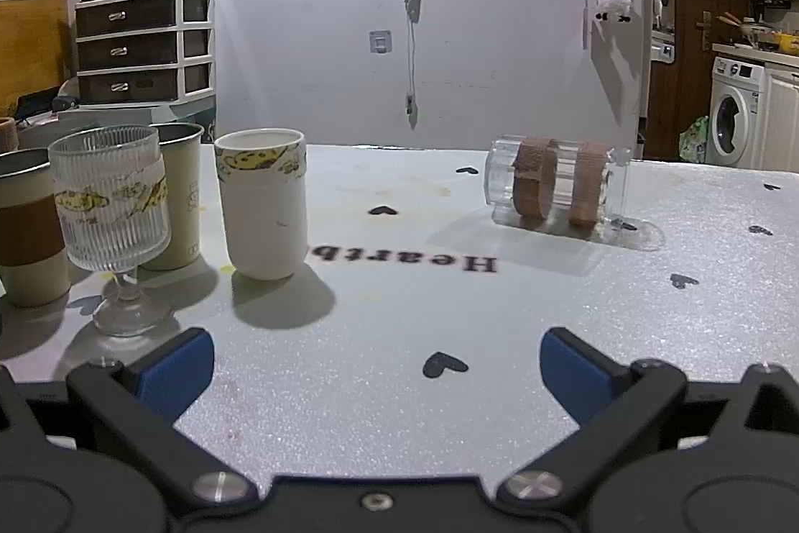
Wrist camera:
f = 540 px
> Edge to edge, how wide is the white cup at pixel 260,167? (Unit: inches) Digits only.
2.2
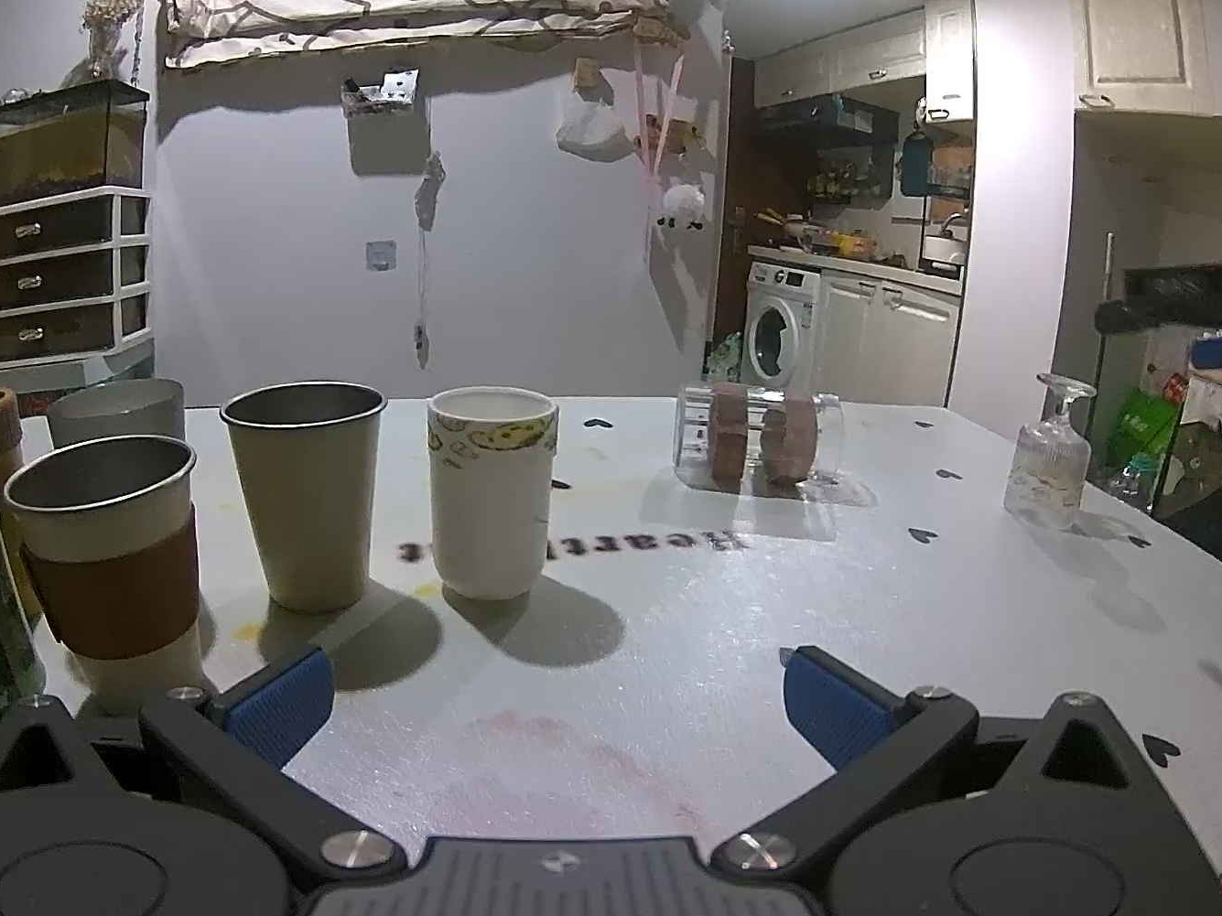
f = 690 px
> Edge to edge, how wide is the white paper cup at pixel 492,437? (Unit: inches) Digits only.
2.2
